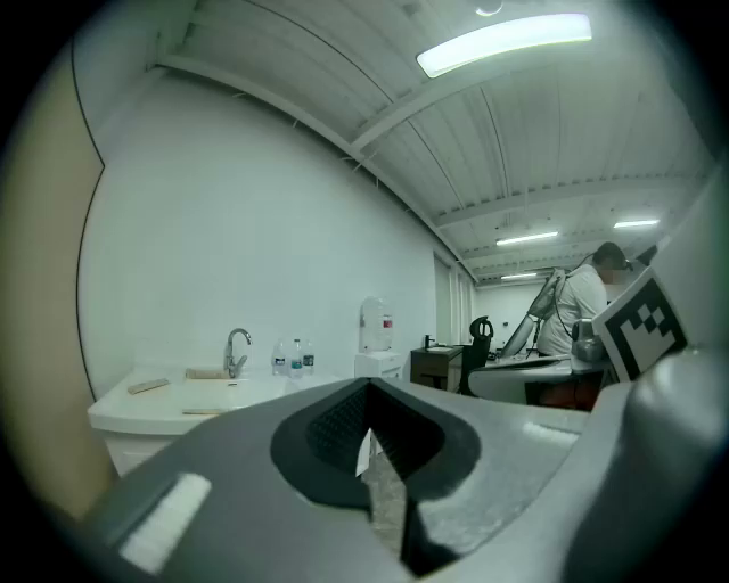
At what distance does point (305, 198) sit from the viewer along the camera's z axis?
1135 mm

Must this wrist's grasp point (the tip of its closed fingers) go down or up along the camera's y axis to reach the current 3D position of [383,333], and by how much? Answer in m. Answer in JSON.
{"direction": "down", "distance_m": 0.266}

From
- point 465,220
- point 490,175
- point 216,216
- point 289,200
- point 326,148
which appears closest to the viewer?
point 216,216

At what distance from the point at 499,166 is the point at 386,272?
69.39 inches

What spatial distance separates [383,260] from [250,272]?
4.065 feet

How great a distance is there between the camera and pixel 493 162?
1.312 meters

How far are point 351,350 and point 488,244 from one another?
3.504m

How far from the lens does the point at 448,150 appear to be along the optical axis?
4.333 ft

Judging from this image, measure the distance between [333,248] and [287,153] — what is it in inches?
32.94

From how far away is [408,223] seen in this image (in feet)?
7.284

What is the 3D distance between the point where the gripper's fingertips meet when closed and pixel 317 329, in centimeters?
111.3

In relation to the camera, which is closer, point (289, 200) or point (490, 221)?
point (289, 200)

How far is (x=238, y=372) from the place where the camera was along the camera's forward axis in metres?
0.735

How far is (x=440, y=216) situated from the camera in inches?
95.33

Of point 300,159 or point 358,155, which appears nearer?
point 300,159

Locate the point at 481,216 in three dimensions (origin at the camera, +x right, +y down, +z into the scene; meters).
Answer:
(1.616, -1.072, 2.030)

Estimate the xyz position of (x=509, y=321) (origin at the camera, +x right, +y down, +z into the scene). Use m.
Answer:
(3.765, 0.749, 3.704)

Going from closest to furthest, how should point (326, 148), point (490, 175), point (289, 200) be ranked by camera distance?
point (289, 200), point (326, 148), point (490, 175)

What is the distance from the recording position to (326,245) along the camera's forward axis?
1.253 m

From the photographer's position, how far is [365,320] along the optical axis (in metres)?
1.400

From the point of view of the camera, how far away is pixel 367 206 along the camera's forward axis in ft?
5.350

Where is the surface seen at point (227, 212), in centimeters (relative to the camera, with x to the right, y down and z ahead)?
(-77.7, -45.5, 75.7)

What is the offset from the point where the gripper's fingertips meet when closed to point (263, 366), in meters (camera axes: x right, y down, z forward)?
(-0.598, 0.369, 0.754)

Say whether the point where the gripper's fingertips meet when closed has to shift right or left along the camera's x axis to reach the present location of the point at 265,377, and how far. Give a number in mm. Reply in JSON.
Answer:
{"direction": "left", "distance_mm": 548}

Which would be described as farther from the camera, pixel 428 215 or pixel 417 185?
pixel 428 215

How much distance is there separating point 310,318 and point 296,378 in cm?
40.0

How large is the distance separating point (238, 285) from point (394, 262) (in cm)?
152.0
